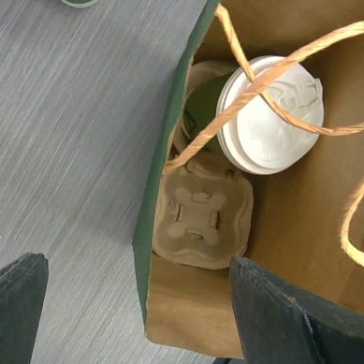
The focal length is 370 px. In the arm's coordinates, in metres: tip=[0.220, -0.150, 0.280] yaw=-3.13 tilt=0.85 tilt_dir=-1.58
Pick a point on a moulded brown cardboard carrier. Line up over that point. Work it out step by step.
Moulded brown cardboard carrier: pixel (205, 214)
Where the gripper would land: (131, 226)
Error right in the picture ≈ 0.080 m
Error up in the picture ≈ 0.013 m
Picture right, in the arm's axes = (cos(yaw), sin(yaw)) = (cos(-3.13), sin(-3.13)) = (-1.000, -0.012)
Picture up, in the arm's axes = (-sin(yaw), cos(yaw)) = (0.012, -1.000)
Move = error right * picture right + error up * picture up = 0.080 * (-1.000, -0.012) + 0.013 * (0.012, -1.000) = (-0.080, -0.014) m
Target = tip + move = (0.220, -0.150) + (-0.080, -0.014) = (0.140, -0.164) m
Length of the move = sqrt((-0.080)^2 + (-0.014)^2) = 0.081 m
Already lined up (within 0.02 m)? 0.081 >= 0.02, so no
